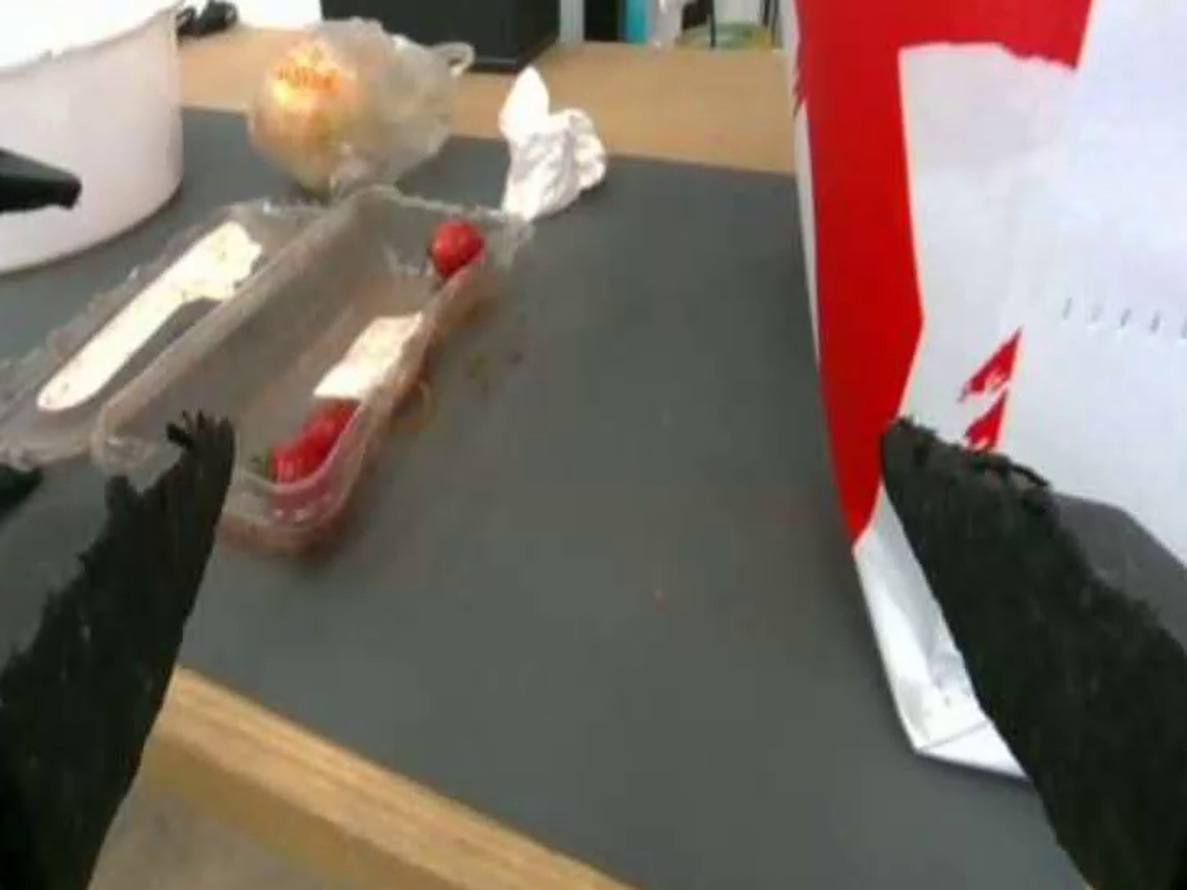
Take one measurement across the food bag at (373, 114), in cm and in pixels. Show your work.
True size: about 11.9 cm
Edges: (260, 87), (449, 132)
Size in pixels = sqrt((449 - 260)^2 + (132 - 87)^2) = 194 px
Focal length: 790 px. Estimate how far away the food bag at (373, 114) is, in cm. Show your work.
Distance from the camera = focal length * true size / size in pixels = 790 * 11.9 / 194 = 48.5 cm
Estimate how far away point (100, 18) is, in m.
0.58
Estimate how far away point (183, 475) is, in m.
0.11
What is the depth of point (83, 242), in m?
0.47
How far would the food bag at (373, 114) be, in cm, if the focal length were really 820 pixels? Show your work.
Distance from the camera = focal length * true size / size in pixels = 820 * 11.9 / 194 = 50.3 cm
